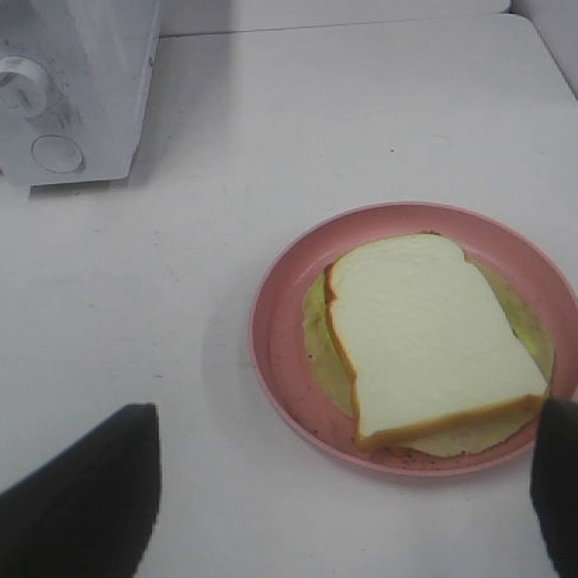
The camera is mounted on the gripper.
[request] If the hand keeps moving straight where it points, how far until the fingertips are level with the round button at [58, 154]? Use metres. Number only.
[reply] 0.393
[request] How much more forward travel do the fingers need to be level with the pink plate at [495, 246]? Use metres. Number only.
[reply] 0.335
[request] Should the hand be moved left or right to match up with the pink plate?
[reply] right
[request] how far left-right is the round button at [58, 154] relative to the hand
Use metres.
[reply] 0.210 to the left
